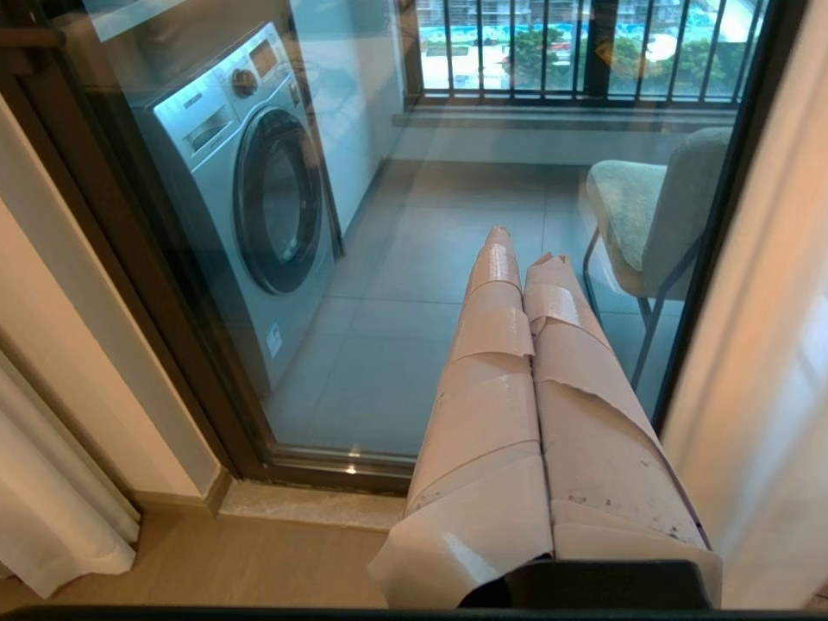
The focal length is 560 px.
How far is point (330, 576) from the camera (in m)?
1.145
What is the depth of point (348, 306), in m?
0.973
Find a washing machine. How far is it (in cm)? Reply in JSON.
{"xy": [232, 149], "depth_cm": 79.3}
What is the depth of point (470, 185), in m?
0.772
